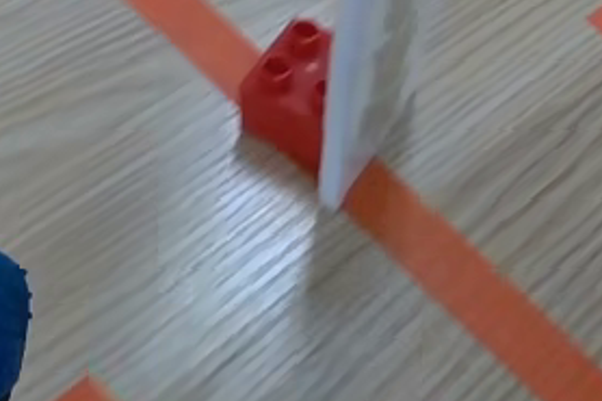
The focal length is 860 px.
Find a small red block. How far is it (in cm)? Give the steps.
Position in the image: (284, 87)
Endpoints: (277, 149), (289, 24)
Span in pixels = √((289 − 277)² + (149 − 24)²) = 126 px
Actual span ≈ 3.5 cm
Depth = focal length × actual span / span in pixels = 860 × 3.5 / 126 = 23.9 cm
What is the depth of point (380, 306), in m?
0.22
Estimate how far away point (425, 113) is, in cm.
25.6
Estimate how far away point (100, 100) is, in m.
0.25
